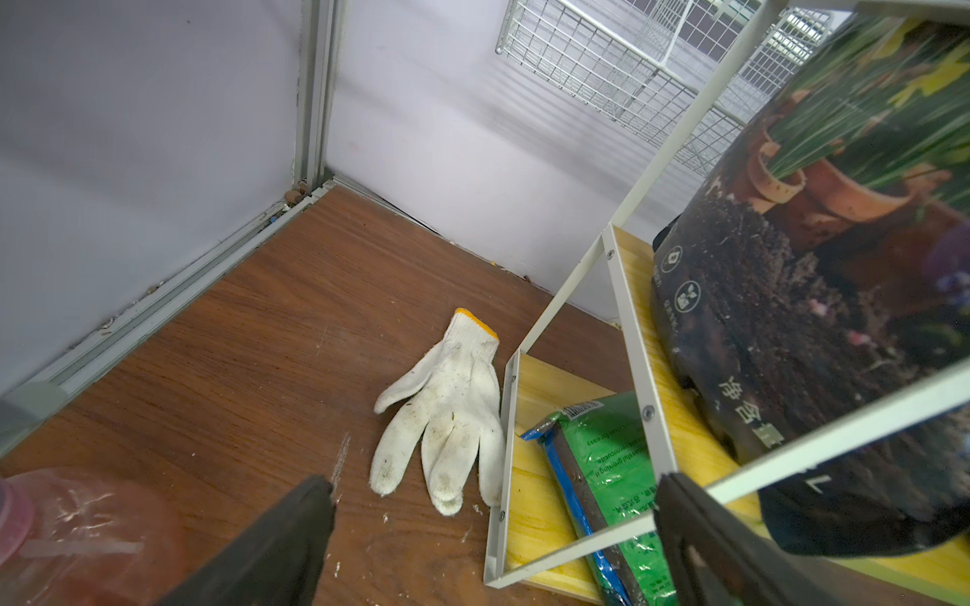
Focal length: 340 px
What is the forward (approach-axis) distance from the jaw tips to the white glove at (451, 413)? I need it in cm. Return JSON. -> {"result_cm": 18.1}
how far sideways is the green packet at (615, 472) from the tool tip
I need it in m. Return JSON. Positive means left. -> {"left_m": -0.095}
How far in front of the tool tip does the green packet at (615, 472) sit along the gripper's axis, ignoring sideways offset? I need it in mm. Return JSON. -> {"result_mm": 112}
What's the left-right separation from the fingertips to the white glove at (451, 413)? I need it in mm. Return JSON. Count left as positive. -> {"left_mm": 36}
